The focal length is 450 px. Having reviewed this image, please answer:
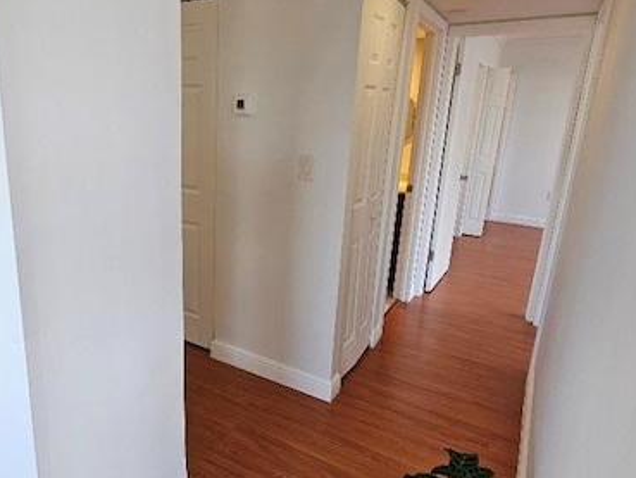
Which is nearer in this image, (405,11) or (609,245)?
(609,245)

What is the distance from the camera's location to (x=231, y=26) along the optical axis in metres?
2.27

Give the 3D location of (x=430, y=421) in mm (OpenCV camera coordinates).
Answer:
(530, 917, 2454)

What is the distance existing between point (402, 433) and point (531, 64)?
5854 millimetres

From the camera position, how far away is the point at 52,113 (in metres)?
0.78

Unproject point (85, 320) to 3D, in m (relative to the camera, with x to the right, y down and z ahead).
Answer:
(-0.52, 0.18, 0.94)

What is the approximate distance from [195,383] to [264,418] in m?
0.46

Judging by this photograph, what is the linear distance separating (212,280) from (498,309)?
2.44 m

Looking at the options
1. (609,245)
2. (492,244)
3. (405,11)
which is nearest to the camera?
(609,245)

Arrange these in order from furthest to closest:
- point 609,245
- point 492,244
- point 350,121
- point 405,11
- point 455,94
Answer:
1. point 492,244
2. point 455,94
3. point 405,11
4. point 350,121
5. point 609,245

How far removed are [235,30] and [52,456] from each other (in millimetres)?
2061

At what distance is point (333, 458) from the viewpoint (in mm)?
2101

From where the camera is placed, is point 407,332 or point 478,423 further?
point 407,332

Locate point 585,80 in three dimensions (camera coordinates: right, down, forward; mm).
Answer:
(1584, -977, 3146)

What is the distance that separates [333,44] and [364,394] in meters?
1.82

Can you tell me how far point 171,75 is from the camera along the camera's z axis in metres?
1.06

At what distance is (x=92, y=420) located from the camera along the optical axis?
1.00 metres

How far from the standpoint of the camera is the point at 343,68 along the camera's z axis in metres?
2.11

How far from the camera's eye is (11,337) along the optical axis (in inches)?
31.9

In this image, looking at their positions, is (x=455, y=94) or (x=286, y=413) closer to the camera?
(x=286, y=413)

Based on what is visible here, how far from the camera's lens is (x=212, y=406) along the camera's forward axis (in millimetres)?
2312

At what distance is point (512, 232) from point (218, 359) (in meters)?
5.07

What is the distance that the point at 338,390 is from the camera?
258 centimetres
